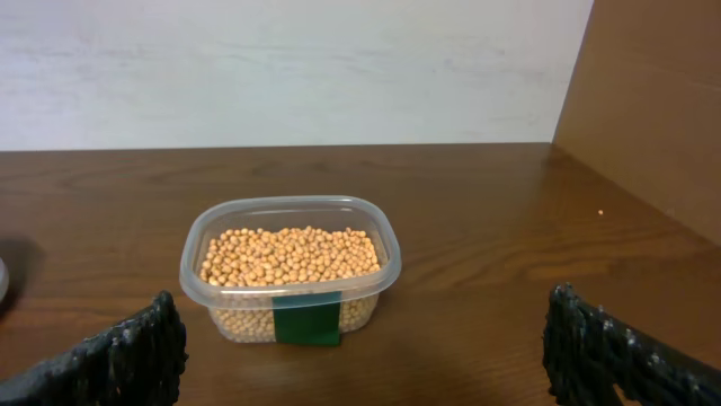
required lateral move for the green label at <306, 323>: Left.
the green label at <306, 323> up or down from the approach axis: Down.
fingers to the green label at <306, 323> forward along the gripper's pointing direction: 0.128 meters.
